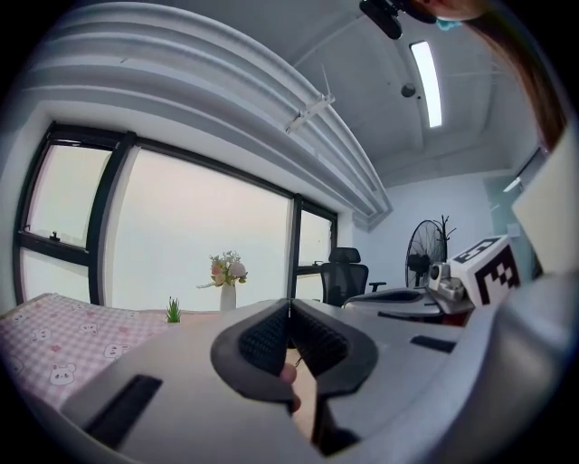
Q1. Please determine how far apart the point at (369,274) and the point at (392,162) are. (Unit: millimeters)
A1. 2497 mm.

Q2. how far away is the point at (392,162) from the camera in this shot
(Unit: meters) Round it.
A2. 2.43 m.

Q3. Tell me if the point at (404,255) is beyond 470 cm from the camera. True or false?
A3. False.

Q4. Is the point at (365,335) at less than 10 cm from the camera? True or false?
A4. True.

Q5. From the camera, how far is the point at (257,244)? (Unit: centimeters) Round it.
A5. 131 cm.

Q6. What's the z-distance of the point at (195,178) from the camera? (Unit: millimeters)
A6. 956 mm.

